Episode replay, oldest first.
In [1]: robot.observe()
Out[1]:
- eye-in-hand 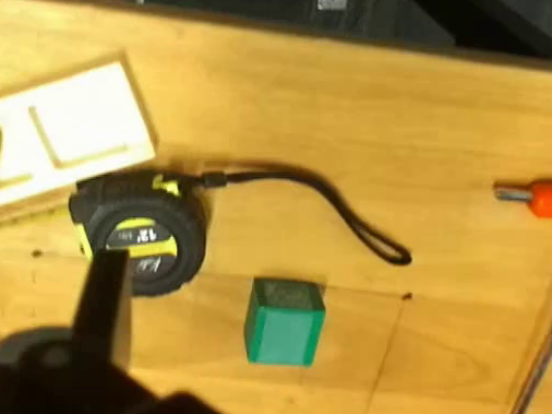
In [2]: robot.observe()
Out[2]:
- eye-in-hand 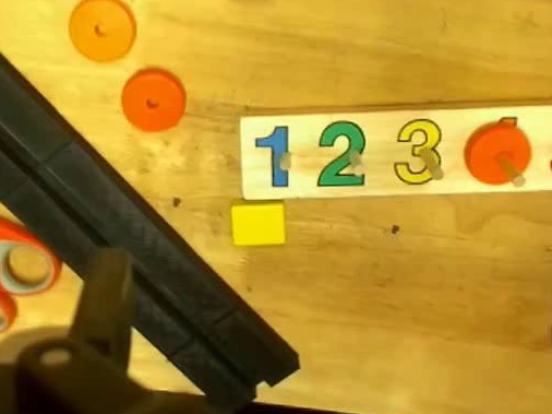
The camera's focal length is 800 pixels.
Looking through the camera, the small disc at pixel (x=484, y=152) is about 46.1 centimeters away.
